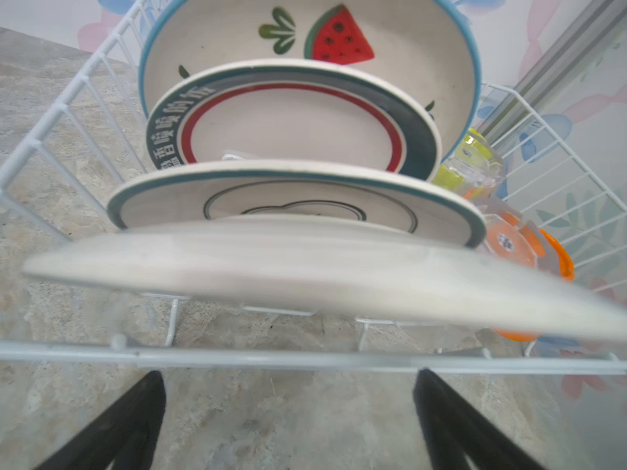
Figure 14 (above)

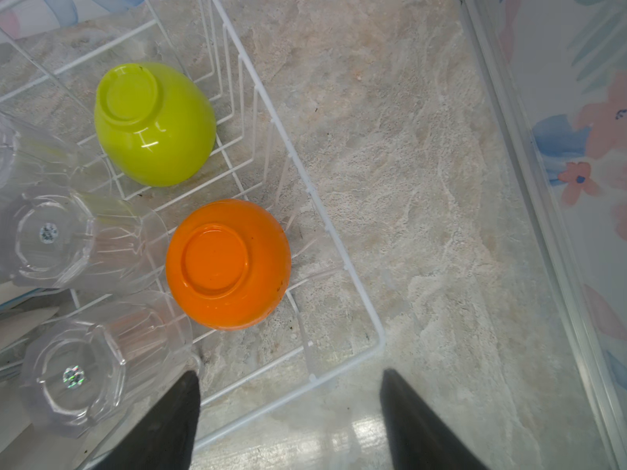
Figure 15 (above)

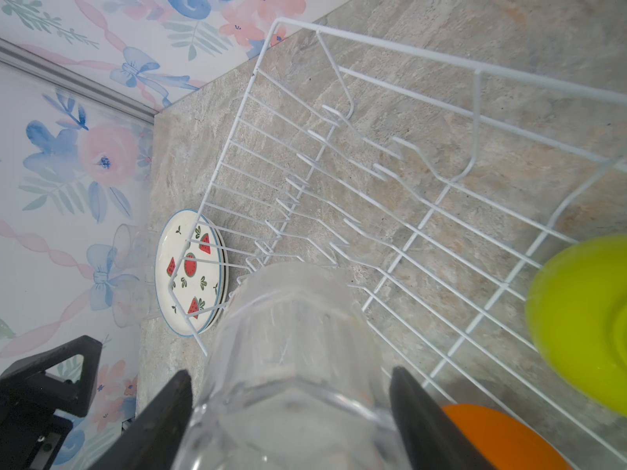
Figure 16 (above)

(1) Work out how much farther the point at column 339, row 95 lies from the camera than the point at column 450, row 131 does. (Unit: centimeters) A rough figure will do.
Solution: roughly 7 centimeters
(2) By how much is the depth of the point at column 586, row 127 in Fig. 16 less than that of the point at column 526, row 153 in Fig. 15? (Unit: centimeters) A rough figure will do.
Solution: 9 centimeters
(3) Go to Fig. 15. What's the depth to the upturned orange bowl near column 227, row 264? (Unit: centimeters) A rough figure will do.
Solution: roughly 20 centimeters
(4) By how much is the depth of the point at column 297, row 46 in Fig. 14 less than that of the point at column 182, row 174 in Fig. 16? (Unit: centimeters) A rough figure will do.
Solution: 41 centimeters
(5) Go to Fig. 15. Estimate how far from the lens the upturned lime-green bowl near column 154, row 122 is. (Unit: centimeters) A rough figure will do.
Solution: roughly 21 centimeters
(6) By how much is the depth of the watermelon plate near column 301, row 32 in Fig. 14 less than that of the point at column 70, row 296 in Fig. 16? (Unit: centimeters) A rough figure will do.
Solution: 39 centimeters
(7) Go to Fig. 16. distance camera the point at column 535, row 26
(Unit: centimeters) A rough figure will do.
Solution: roughly 25 centimeters
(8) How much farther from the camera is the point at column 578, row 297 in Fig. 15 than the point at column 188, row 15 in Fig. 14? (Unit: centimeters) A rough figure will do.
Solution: 19 centimeters
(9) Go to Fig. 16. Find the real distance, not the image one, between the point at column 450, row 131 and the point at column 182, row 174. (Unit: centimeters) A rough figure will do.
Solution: roughly 50 centimeters
